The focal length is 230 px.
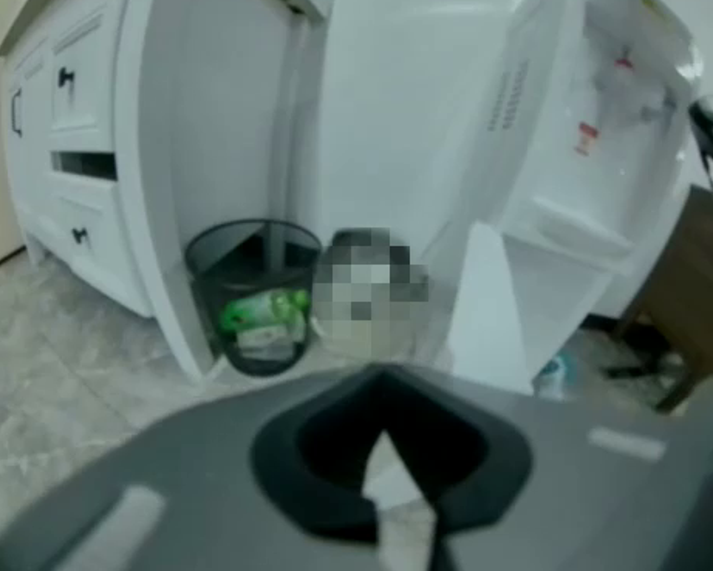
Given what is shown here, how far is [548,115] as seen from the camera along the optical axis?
0.175 meters

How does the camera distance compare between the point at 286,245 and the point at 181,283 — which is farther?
the point at 286,245

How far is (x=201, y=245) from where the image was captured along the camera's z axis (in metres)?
0.392

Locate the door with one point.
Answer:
(495, 311)

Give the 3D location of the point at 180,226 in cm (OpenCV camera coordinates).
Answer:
(-29.2, -8.6, 33.2)

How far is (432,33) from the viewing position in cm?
32.1

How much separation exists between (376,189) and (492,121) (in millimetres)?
319

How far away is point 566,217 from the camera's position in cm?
23.9

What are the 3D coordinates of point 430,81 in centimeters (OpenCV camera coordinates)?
(16.0, -45.8, 38.7)

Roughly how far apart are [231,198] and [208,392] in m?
0.398

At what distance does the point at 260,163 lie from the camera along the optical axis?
476 millimetres

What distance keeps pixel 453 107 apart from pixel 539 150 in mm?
321

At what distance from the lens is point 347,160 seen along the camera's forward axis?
53.6 cm

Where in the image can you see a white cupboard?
[116,115]

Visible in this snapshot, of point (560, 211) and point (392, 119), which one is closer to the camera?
point (560, 211)

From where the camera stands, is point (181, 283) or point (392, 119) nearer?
point (181, 283)

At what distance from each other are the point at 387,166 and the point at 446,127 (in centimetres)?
17.2

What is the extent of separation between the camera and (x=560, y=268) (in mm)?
331

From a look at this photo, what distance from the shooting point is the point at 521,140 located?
219mm
